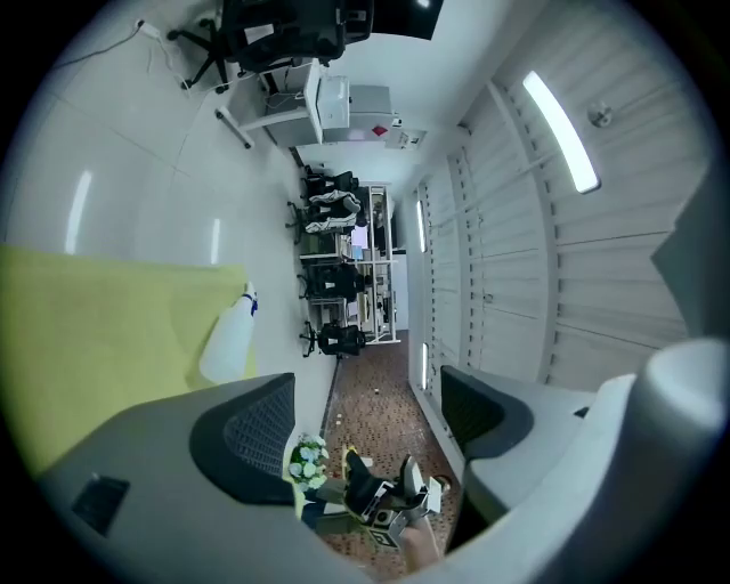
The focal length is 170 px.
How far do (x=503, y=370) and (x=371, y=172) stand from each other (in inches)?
172.35

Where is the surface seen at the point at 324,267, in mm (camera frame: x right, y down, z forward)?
(-837, -422, 3309)

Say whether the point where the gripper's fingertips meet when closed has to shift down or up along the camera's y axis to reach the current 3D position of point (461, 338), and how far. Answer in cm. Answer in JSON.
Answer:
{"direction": "down", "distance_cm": 82.4}

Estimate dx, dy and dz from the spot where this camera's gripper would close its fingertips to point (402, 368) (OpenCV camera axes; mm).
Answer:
(1218, 2783, 5634)

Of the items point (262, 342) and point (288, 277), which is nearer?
point (262, 342)

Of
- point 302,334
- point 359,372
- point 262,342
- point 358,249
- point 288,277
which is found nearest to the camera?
point 262,342

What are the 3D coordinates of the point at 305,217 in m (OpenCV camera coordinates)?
(-1.070, -1.237, 2.760)

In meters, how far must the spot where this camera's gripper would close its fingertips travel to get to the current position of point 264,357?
2.053

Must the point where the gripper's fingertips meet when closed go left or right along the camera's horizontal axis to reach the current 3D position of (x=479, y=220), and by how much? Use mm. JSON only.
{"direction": "right", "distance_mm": 1730}

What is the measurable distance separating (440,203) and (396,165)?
125.3 cm

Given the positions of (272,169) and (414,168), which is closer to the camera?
(272,169)

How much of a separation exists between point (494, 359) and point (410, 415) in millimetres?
2775

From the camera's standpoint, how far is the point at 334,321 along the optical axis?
3803 mm

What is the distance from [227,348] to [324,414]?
4679mm

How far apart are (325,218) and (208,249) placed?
170.4 cm

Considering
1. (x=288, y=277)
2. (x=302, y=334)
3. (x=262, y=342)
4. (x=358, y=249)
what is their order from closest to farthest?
(x=262, y=342), (x=288, y=277), (x=302, y=334), (x=358, y=249)

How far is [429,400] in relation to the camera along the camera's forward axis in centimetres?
415.1

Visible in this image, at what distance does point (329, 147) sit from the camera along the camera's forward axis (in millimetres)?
2431

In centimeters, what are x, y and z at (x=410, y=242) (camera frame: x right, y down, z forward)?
(121.8, -133.6, 477.9)

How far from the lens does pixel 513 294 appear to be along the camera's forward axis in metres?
1.786

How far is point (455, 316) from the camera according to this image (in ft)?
10.679

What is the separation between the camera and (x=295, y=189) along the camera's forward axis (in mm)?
2673

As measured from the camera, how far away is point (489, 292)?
2.246 metres

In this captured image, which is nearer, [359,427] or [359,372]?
[359,427]

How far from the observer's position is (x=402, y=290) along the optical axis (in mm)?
5886

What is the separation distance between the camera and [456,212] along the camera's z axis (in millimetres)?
2679

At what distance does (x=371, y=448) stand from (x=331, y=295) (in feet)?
10.740
